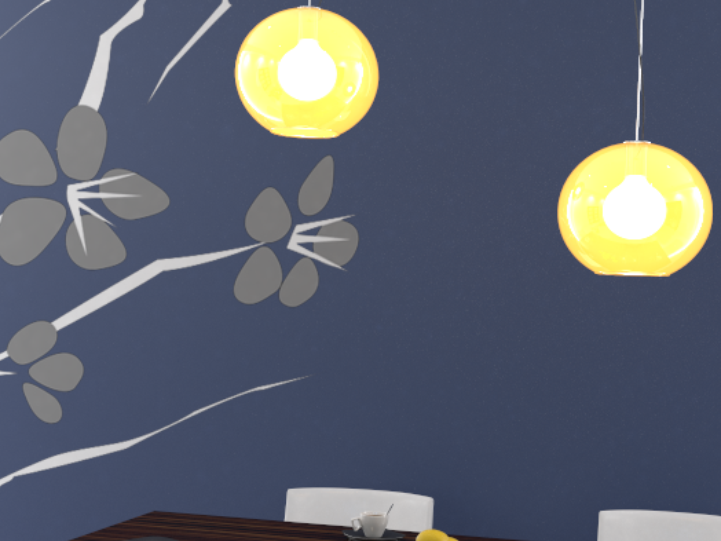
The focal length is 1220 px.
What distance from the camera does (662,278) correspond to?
4.31m

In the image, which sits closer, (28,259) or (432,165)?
(432,165)

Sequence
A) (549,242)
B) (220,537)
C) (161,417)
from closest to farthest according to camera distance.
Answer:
(220,537) → (549,242) → (161,417)

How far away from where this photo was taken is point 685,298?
4285 mm

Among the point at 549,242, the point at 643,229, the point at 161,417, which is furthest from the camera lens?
the point at 161,417

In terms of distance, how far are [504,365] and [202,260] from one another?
1243 millimetres

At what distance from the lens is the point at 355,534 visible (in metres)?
3.37

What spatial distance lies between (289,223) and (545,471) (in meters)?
1.34

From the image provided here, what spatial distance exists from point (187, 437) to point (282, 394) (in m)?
0.42

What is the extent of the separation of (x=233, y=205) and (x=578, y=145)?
52.7 inches

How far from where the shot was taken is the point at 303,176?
468 cm

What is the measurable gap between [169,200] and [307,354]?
0.82 metres

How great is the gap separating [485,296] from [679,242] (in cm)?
178

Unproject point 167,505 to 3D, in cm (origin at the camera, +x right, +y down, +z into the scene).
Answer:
(-75, 92, 476)

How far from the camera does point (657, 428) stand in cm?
429

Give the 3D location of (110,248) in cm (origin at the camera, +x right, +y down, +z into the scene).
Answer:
(-99, -9, 487)

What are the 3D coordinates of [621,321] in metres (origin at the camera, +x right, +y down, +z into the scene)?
(0.94, 0.18, 4.34)

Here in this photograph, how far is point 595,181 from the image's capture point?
2.74 meters

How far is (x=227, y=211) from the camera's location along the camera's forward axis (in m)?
4.75

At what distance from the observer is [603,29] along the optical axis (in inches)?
173

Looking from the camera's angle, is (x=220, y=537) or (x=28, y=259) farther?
(x=28, y=259)

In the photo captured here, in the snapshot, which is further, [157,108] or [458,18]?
[157,108]

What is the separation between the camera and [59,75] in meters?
4.96
